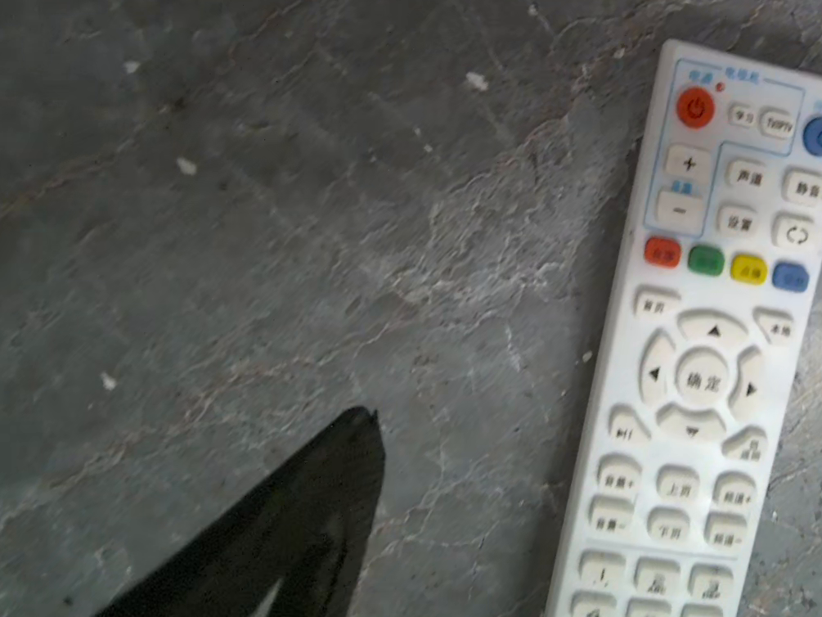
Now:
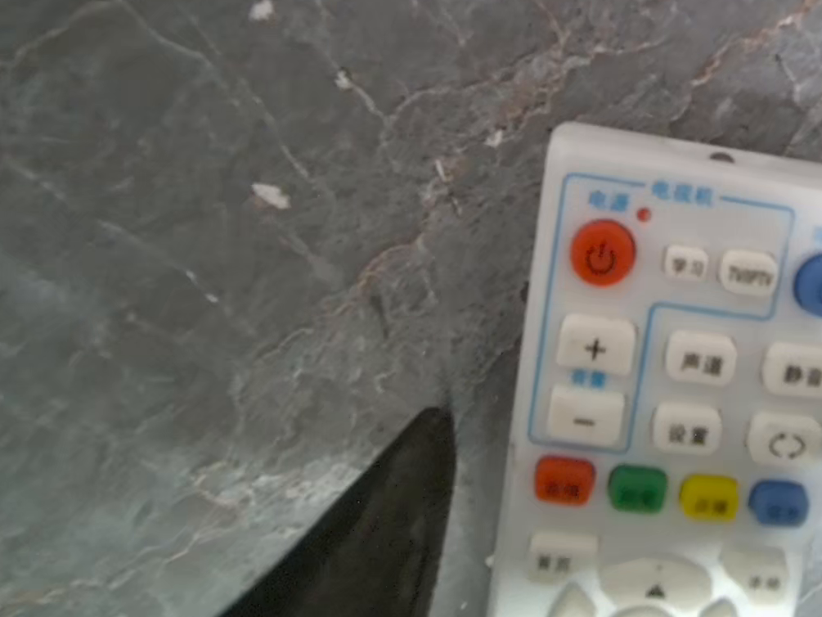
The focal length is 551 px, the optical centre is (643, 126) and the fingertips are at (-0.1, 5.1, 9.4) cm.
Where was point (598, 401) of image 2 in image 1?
[687, 198]
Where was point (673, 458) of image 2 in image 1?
[729, 239]
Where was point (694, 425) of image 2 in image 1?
[743, 217]
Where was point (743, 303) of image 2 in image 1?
[774, 144]
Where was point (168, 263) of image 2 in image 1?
[405, 122]
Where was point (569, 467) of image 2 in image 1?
[665, 243]
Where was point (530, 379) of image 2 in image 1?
[647, 183]
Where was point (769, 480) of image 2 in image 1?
[785, 260]
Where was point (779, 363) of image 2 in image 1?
[794, 181]
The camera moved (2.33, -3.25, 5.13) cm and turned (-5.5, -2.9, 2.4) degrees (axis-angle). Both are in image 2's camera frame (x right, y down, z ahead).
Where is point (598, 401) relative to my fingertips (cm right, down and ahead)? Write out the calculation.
Same point in image 1: (687, 198)
Lens distortion: small
With the camera's turn undone = (687, 198) rotated by (5.5, 2.9, -2.4) degrees = (717, 142)
Shift in y = 142 - 401 = -259 px
Pixels from centre = 142 - 126 = 16 px
Depth = (focal length * move down - pixels from centre * move ahead) / shift = (551 * (-3.25) - 16 * 5.13) / (-259) = (-1790.75 - 82.08) / (-259) = -1872.83 / (-259) = 7.2 cm
Right of the camera ≈ -0.6 cm
Down from the camera ≈ 3.4 cm
From the fingertips = (right, down, depth) - fingertips = (-0.6, 3.4, 7.2) - (-0.1, 5.1, 9.4) = (-0.5, -1.7, -2.2) cm
Between the fingers? no
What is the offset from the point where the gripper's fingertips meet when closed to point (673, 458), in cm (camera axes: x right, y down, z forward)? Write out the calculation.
Same point in image 1: (729, 239)
Lens distortion: small
With the camera's turn undone = (729, 239) rotated by (5.5, 2.9, -2.4) degrees = (760, 181)
Shift in y = 181 - 458 = -277 px
Pixels from centre = 181 - 126 = 55 px
Depth = (focal length * move down - pixels from centre * move ahead) / shift = (551 * (-3.25) - 55 * 5.13) / (-277) = (-1790.75 - 282.15) / (-277) = -2072.9 / (-277) = 7.5 cm
Right of the camera ≈ 0.4 cm
Down from the camera ≈ 4.2 cm
From the fingertips = (right, down, depth) - fingertips = (0.4, 4.2, 7.5) - (-0.1, 5.1, 9.4) = (0.5, -0.9, -1.9) cm
Between the fingers? maybe
